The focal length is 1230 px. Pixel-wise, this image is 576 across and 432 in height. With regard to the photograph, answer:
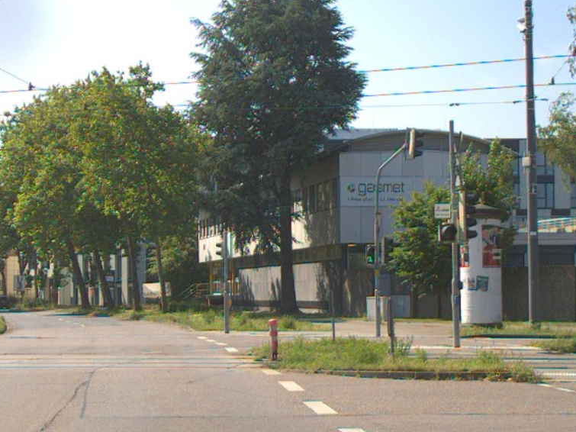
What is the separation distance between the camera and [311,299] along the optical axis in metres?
74.0

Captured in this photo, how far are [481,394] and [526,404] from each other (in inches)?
47.5

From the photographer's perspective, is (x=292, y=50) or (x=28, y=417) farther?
(x=292, y=50)

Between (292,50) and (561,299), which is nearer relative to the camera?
(561,299)

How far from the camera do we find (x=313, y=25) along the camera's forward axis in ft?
216

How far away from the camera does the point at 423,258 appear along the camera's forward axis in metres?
56.1

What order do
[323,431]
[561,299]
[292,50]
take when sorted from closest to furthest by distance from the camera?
[323,431], [561,299], [292,50]

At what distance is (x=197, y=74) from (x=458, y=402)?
56.7m

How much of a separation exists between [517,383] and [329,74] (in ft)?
165

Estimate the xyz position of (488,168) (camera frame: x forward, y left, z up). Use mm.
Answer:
(55972, -8980, 2030)

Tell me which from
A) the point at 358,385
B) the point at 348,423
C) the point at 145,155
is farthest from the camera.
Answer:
the point at 145,155

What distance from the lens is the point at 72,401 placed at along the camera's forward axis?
1628 centimetres

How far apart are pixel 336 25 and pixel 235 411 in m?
53.8

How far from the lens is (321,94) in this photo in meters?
65.5

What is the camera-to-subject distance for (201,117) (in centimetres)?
6777

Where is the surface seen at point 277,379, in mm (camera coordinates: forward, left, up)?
(19345, 164, -2458)

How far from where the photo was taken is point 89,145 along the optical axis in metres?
64.1

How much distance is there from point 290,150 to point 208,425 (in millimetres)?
51822

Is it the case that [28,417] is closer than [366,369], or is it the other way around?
[28,417]

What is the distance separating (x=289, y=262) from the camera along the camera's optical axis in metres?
69.0

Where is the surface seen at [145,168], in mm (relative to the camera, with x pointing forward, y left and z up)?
(64995, 7556, 2410)

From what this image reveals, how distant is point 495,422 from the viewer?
13.7 meters

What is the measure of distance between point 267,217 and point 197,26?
11661 millimetres
